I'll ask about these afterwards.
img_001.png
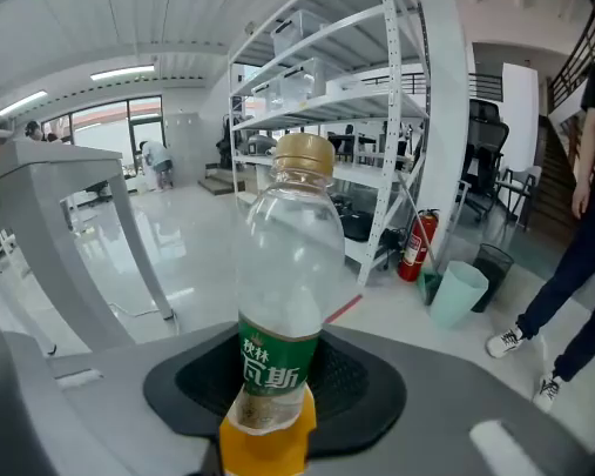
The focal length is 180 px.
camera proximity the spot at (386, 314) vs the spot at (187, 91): The spot at (386, 314)
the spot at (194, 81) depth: 315.4 centimetres
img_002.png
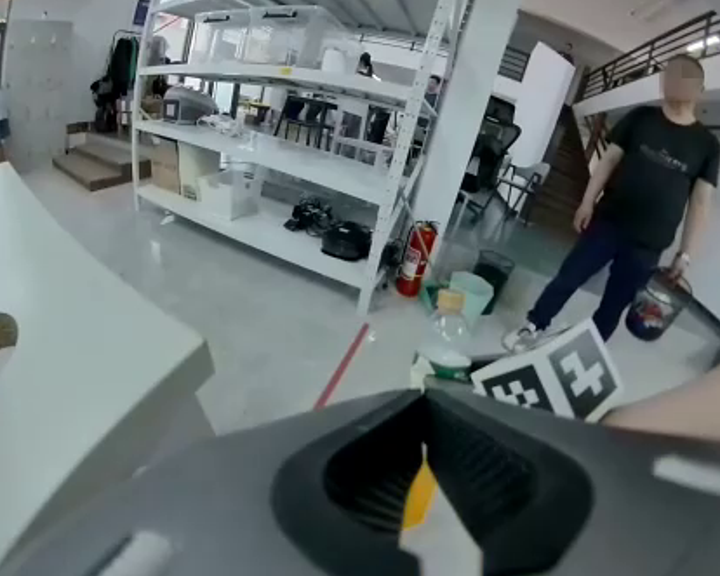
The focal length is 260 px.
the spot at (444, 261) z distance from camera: 162.3 centimetres
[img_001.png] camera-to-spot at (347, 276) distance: 109.4 centimetres
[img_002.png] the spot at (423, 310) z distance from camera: 142.6 centimetres
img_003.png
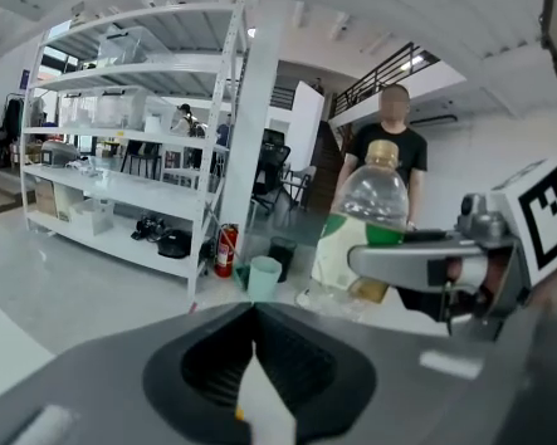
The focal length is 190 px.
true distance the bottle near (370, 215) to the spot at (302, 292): 157.0 centimetres
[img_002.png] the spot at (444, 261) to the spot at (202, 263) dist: 144.5 centimetres
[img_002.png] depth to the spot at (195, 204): 155.8 centimetres
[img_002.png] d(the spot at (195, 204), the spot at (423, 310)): 155.2 centimetres
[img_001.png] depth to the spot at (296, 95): 104.1 centimetres
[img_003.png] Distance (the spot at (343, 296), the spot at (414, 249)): 6.9 centimetres
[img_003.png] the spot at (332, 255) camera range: 16.8 centimetres
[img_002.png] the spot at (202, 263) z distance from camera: 143.3 centimetres
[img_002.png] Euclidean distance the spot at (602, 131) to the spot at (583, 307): 455.1 centimetres
